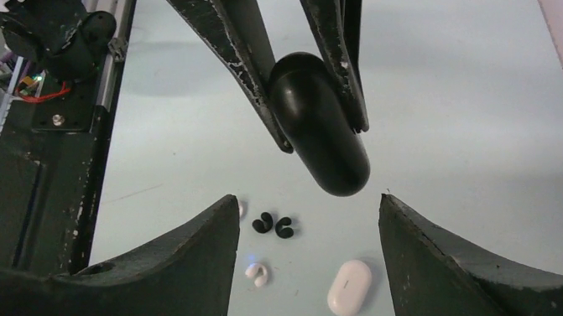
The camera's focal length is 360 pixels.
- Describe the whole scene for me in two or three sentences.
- A smooth, rounded black object is held between the dark fingers of a gripper over a white tabletop. Small black and white pieces that look like earbuds lie on the table, along with a rounded white case. Dark mechanical parts are visible along the left side.
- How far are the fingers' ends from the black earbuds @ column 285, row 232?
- 12.1 inches
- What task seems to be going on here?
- A robot seems to be handling a black case above a table with earbuds on it.
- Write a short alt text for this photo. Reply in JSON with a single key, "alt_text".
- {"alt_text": "A robot gripper holds a rounded black object above a white table with small black and white items on it."}
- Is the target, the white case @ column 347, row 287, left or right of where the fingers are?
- right
